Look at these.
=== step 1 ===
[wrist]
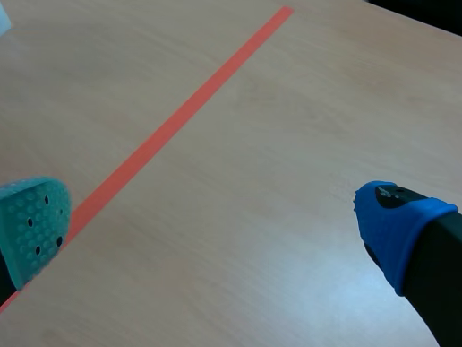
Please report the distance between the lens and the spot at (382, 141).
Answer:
The depth is 40.7 centimeters.
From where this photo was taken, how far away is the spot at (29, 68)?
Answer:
Close to 44.3 centimeters.
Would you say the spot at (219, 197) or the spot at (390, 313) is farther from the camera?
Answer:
Probably the spot at (219, 197).
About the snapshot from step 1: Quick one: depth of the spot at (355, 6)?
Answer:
The spot at (355, 6) sits about 57.8 centimeters away.
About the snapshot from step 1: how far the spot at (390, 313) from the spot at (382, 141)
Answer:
Best guess: 19.9 centimeters.
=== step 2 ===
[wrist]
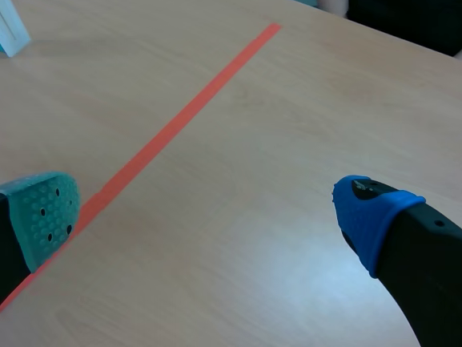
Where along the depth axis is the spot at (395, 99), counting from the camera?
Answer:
46.8 centimeters, roughly.
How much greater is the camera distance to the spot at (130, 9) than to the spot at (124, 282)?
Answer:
26.4 centimeters behind.
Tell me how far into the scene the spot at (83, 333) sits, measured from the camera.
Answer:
Depth: 26.2 centimeters.
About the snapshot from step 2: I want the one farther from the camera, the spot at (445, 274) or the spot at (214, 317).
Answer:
The spot at (214, 317).
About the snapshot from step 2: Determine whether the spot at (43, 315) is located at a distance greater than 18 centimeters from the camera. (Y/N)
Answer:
Y.
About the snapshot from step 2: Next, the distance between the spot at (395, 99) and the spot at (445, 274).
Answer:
Close to 47.0 centimeters.
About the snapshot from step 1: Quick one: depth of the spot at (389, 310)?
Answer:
About 29.5 centimeters.
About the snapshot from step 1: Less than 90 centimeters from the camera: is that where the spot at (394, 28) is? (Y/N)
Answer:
Y.
